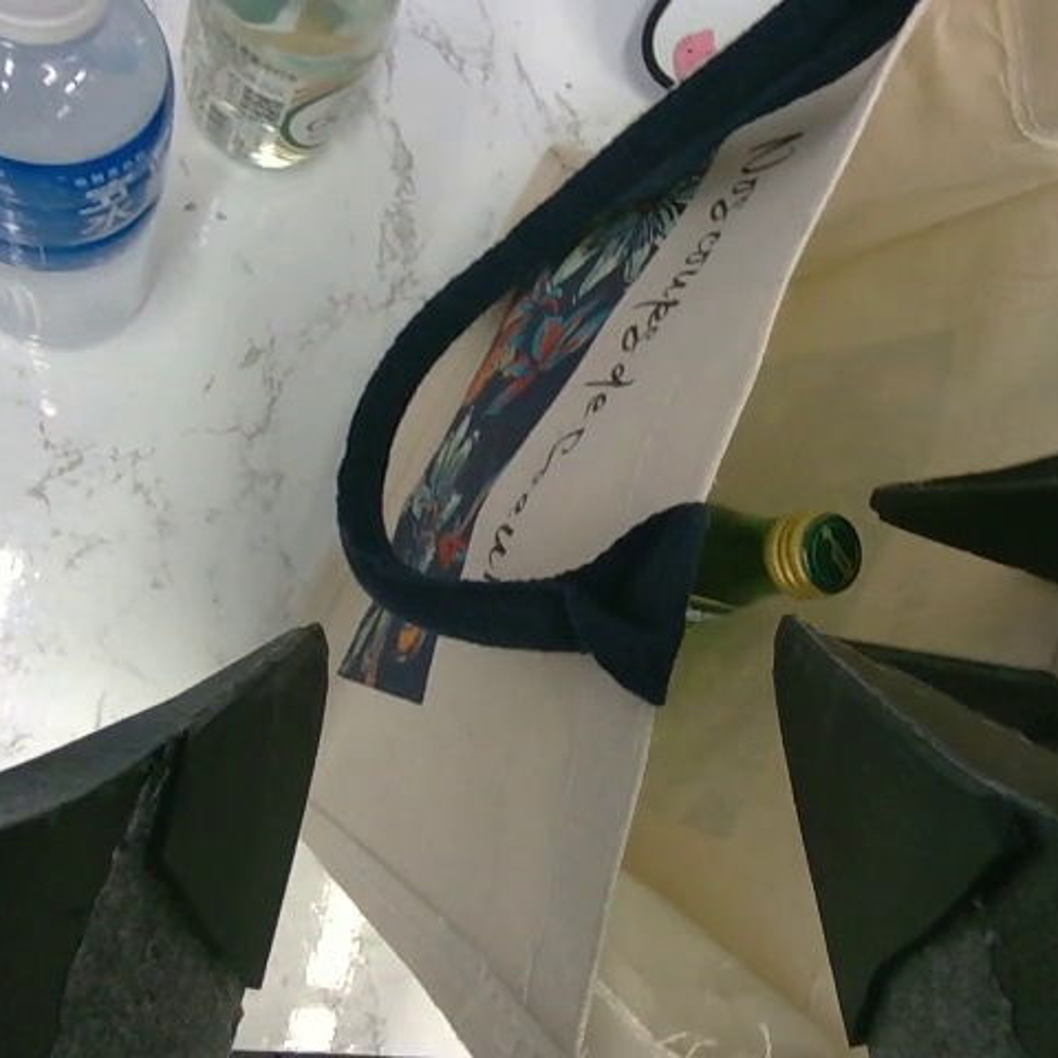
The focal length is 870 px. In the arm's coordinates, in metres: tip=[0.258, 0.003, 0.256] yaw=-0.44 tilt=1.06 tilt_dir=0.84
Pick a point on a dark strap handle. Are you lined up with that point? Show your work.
Dark strap handle: pixel (616, 607)
Going straight down, the gripper lands at: (509, 639)
Offset right in the picture: about 0.011 m
Offset up in the picture: about 0.006 m
Picture right, in the arm's axes = (cos(yaw), sin(yaw)) = (cos(-0.44), sin(-0.44)) = (0.905, -0.426)
Picture up, in the arm's axes = (-sin(yaw), cos(yaw)) = (0.426, 0.905)
Move = offset right * picture right + offset up * picture up = 0.011 * (0.905, -0.426) + 0.006 * (0.426, 0.905) = (0.013, 0.001) m
Goal = tip + move = (0.258, 0.003) + (0.013, 0.001) = (0.271, 0.004) m
Distance to move = sqrt(0.013^2 + 0.001^2) = 0.013 m
Lined up (within 0.02 m)? 0.013 < 0.02, so yes
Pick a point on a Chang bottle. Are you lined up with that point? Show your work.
Chang bottle: pixel (801, 556)
Going straight down, the gripper lands at: (509, 639)
Offset right in the picture: about 0.119 m
Offset up in the picture: about 0.024 m
Picture right, in the arm's axes = (cos(yaw), sin(yaw)) = (cos(-0.44), sin(-0.44)) = (0.905, -0.426)
Picture up, in the arm's axes = (-sin(yaw), cos(yaw)) = (0.426, 0.905)
Move = offset right * picture right + offset up * picture up = 0.119 * (0.905, -0.426) + 0.024 * (0.426, 0.905) = (0.118, -0.029) m
Goal = tip + move = (0.258, 0.003) + (0.118, -0.029) = (0.376, -0.026) m
Distance to move = sqrt(0.118^2 + (-0.029)^2) = 0.122 m
Lined up (within 0.02 m)? 0.122 >= 0.02, so no
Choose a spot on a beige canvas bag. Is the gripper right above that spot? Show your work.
Beige canvas bag: pixel (937, 252)
Going straight down, the gripper lands at: (509, 639)
Offset right in the picture: about 0.230 m
Offset up in the picture: about 0.157 m
Picture right, in the arm's axes = (cos(yaw), sin(yaw)) = (cos(-0.44), sin(-0.44)) = (0.905, -0.426)
Picture up, in the arm's axes = (-sin(yaw), cos(yaw)) = (0.426, 0.905)
Move = offset right * picture right + offset up * picture up = 0.230 * (0.905, -0.426) + 0.157 * (0.426, 0.905) = (0.275, 0.044) m
Goal = tip + move = (0.258, 0.003) + (0.275, 0.044) = (0.533, 0.047) m
Distance to move = sqrt(0.275^2 + 0.044^2) = 0.278 m
Lined up (within 0.02 m)? 0.278 >= 0.02, so no
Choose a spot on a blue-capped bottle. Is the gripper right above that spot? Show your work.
Blue-capped bottle: pixel (27, 109)
Going straight down, the gripper lands at: (509, 639)
Offset right in the picture: about -0.089 m
Offset up in the picture: about 0.114 m
Picture right, in the arm's axes = (cos(yaw), sin(yaw)) = (cos(-0.44), sin(-0.44)) = (0.905, -0.426)
Picture up, in the arm's axes = (-sin(yaw), cos(yaw)) = (0.426, 0.905)
Move = offset right * picture right + offset up * picture up = -0.089 * (0.905, -0.426) + 0.114 * (0.426, 0.905) = (-0.032, 0.141) m
Goal = tip + move = (0.258, 0.003) + (-0.032, 0.141) = (0.226, 0.144) m
Distance to move = sqrt((-0.032)^2 + 0.141^2) = 0.145 m
Lined up (within 0.02 m)? 0.145 >= 0.02, so no
